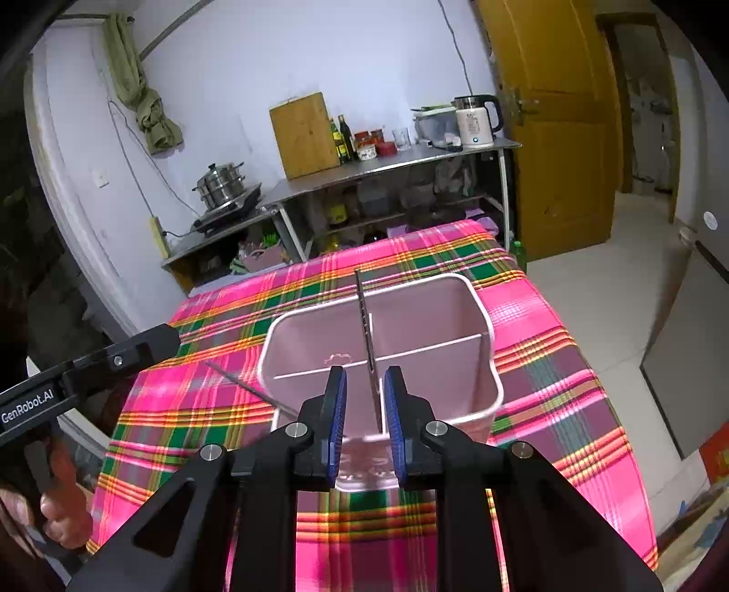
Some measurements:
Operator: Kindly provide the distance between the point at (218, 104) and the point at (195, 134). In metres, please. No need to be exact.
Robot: approx 0.23m
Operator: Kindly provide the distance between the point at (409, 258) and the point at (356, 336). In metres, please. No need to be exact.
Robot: approx 0.30m
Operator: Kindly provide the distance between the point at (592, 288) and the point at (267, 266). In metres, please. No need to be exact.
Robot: approx 1.71m
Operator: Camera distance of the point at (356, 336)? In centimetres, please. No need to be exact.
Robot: The point at (356, 336) sits about 22cm away.
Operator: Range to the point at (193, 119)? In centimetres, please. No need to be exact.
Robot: About 115cm.
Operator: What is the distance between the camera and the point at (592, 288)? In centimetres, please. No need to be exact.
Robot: The point at (592, 288) sits about 113cm away.
